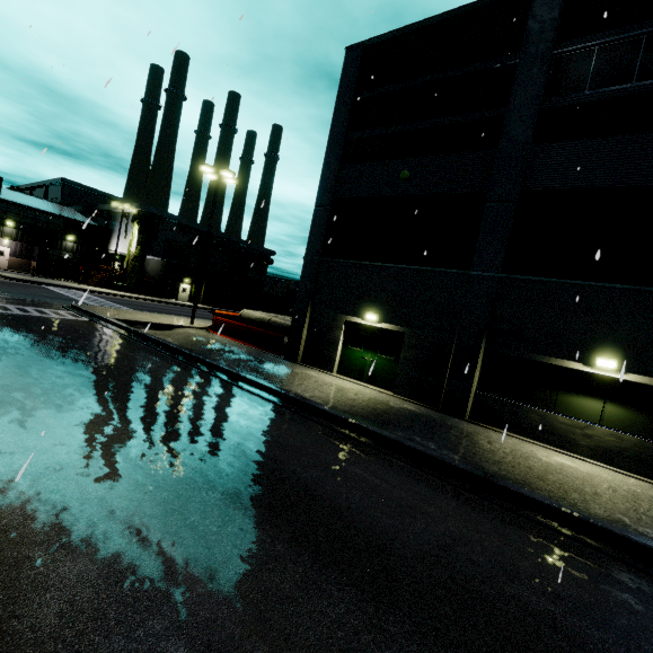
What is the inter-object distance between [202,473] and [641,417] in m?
11.5

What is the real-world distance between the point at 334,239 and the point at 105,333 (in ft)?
35.9

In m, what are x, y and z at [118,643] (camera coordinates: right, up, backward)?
(-1.60, -2.45, -2.74)

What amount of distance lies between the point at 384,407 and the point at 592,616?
8.24m

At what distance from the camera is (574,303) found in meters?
11.0

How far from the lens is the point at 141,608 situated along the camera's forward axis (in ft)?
10.1

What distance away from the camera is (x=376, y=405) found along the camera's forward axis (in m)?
12.4

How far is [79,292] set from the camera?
109 feet

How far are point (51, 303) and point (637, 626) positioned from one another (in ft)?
88.5

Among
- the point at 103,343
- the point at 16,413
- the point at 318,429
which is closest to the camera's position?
the point at 16,413

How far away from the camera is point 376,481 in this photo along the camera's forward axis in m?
6.52

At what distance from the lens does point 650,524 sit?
7.54m

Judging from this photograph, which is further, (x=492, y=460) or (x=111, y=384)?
(x=492, y=460)

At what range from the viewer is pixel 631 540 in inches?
223

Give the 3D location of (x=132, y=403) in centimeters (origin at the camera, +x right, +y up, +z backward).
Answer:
(-427, -171, -792)

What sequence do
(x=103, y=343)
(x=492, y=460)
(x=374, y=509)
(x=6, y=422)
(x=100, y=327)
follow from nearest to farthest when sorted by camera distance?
(x=374, y=509) < (x=6, y=422) < (x=492, y=460) < (x=103, y=343) < (x=100, y=327)

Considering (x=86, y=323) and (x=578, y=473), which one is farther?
(x=86, y=323)

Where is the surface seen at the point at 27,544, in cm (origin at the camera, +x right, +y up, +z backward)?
(-294, -215, -351)

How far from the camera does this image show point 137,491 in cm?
474

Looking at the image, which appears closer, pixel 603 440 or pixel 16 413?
pixel 16 413

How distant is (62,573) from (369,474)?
4.79m

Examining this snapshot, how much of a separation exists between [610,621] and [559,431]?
7.85 metres

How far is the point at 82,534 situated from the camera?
149 inches
